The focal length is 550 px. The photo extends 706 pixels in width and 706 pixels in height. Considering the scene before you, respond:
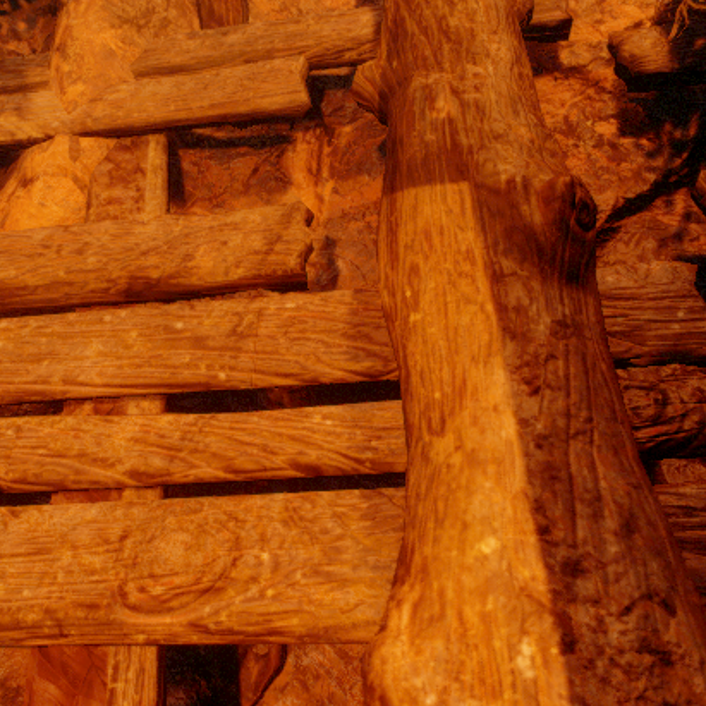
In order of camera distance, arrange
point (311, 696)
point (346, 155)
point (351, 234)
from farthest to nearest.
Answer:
point (346, 155) → point (351, 234) → point (311, 696)

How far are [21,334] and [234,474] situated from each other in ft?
2.24

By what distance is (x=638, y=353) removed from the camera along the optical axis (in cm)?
109

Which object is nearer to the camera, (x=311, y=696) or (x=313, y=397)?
(x=311, y=696)

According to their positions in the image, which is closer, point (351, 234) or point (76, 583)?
point (76, 583)

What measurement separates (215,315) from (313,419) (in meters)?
0.37

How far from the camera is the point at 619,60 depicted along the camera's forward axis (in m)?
1.77

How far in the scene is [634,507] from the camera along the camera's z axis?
2.17 ft

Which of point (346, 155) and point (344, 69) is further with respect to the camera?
point (344, 69)

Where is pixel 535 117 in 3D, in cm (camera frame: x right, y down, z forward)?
(36, -46, 114)

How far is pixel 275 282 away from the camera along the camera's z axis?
52.8 inches

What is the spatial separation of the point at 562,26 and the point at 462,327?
4.82 ft

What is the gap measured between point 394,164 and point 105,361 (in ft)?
2.49

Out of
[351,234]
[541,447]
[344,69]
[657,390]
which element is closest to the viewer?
[541,447]

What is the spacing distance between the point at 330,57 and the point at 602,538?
179 cm

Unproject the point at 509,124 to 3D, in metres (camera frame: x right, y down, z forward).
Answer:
(0.29, -0.43, 1.08)

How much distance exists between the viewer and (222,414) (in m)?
1.12

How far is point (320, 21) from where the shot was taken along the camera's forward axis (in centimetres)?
199

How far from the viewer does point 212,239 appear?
140 cm

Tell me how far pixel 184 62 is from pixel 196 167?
1.12 ft

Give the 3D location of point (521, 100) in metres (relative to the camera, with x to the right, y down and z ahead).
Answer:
(0.34, -0.50, 1.15)

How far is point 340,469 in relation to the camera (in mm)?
1032

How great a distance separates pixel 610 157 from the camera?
174cm
